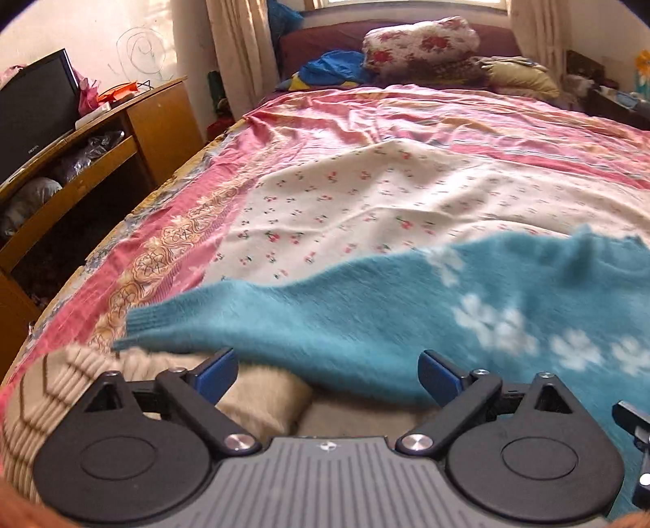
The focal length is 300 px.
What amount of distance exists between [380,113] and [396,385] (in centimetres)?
66.6

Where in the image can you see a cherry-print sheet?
(366, 203)

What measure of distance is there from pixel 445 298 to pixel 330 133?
490 mm

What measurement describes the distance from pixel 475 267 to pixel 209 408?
0.242 metres

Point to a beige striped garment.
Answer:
(49, 390)

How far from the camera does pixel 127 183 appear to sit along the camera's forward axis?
0.914m

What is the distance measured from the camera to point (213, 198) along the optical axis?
17.80 inches

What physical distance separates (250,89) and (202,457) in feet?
6.941

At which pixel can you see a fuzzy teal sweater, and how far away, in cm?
[406, 317], 22.3 cm

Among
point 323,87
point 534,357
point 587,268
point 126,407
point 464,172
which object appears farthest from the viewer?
point 323,87

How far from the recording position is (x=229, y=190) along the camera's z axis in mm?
465

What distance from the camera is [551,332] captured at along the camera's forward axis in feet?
0.607

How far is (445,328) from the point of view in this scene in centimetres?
20.9

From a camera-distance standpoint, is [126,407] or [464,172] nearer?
[126,407]

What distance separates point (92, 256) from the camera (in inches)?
17.25

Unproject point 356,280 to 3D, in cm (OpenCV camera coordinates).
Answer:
(2.4, -0.2, 25.5)

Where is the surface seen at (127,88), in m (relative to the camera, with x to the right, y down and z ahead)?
(-0.823, -0.795, 0.848)

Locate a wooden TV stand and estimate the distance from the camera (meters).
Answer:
[102,163], 0.699 meters

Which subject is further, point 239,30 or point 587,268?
point 239,30

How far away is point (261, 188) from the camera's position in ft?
1.381

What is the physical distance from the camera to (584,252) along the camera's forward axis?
23.4cm
